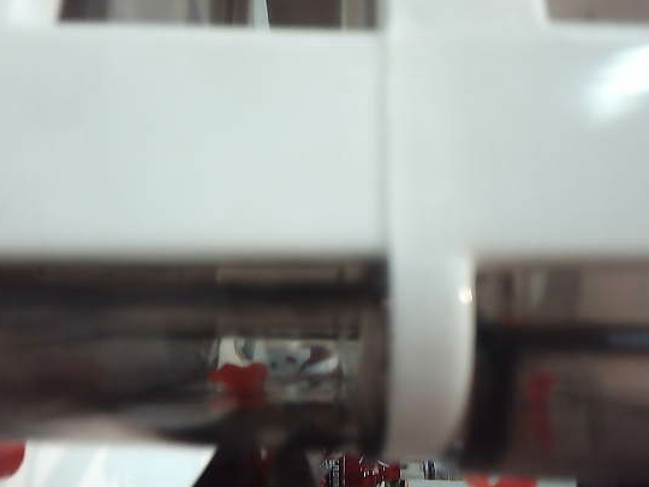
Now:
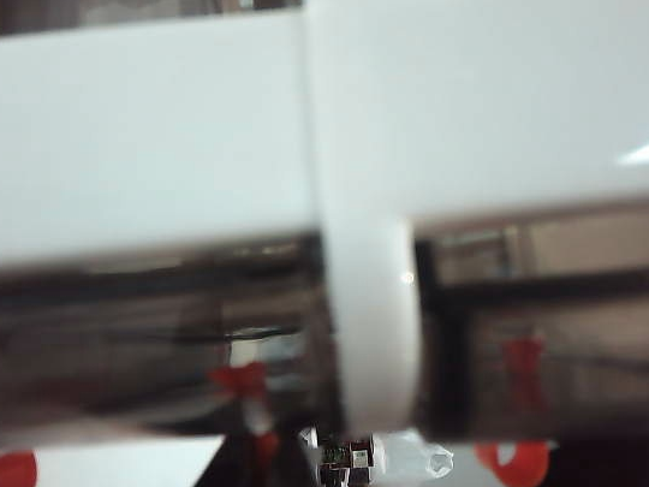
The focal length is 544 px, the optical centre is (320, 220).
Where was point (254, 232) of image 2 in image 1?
moved
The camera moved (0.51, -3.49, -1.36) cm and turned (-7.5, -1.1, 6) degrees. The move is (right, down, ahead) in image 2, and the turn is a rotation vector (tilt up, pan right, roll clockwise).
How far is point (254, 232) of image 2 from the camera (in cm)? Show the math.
In image 1: it moved, so can't triangulate
Estimated depth: about 6.0 cm
